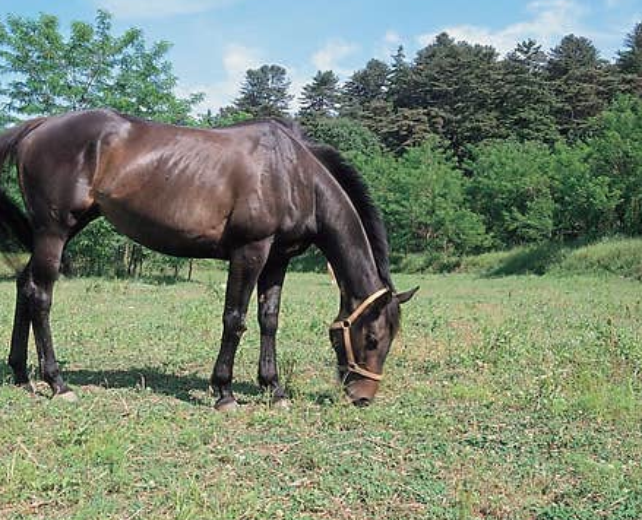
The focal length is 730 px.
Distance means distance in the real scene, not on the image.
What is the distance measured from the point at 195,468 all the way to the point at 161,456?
0.95ft

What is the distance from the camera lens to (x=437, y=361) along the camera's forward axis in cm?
822

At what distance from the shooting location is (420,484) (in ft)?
15.2

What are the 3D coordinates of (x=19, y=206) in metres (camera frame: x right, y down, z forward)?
(-3.08, -0.55, 7.24)

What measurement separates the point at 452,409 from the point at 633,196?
87.7 feet

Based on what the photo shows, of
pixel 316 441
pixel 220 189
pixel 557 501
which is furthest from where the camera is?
pixel 220 189

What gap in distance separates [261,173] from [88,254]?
2074cm

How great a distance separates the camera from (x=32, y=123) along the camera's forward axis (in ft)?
22.5

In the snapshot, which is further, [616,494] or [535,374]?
[535,374]

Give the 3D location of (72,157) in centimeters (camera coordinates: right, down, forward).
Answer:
(-226, -94, 647)

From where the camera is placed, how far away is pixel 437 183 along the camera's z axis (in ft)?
125

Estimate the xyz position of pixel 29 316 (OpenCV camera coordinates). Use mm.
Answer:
(-2765, 533, 6760)

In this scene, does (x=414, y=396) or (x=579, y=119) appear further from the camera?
(x=579, y=119)

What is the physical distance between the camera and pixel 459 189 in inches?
1488

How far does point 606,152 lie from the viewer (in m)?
32.0

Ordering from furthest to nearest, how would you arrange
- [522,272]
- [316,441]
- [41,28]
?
[522,272] > [41,28] > [316,441]

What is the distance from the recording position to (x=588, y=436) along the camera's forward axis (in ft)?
18.8

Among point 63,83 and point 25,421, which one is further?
point 63,83

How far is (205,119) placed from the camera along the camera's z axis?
26.8 metres

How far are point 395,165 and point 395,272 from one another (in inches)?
335

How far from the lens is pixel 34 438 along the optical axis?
16.6 feet

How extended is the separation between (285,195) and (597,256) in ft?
77.4

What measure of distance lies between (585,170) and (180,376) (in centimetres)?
2824
